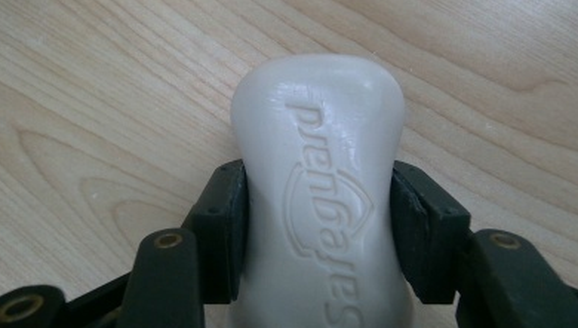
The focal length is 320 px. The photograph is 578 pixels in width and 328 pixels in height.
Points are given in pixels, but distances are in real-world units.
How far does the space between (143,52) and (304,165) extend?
0.088m

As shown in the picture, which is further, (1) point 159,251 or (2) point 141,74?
(2) point 141,74

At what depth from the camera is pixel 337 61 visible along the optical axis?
0.081 m

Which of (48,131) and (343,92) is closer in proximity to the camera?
(343,92)

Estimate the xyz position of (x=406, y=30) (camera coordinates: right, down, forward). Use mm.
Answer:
(46, -52, 125)

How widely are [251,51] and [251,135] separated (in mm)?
54

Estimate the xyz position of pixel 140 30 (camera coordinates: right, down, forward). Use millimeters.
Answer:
(-58, -52, 126)

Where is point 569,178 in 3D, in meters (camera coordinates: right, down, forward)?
(0.099, 0.005, 0.112)

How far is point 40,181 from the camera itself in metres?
0.113

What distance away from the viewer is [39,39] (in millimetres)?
125

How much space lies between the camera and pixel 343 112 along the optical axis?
0.255 ft

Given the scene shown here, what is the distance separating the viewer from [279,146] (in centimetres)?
7.8

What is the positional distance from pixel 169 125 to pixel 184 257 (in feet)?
0.227

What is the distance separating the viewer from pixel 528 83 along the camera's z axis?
4.72 inches

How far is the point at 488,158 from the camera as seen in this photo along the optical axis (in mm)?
114

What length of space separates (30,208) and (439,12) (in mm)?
168

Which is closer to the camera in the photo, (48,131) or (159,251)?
(159,251)

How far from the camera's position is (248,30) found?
125mm

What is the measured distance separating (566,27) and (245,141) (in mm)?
135

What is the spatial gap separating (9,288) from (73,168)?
0.143ft

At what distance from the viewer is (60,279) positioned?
106 millimetres
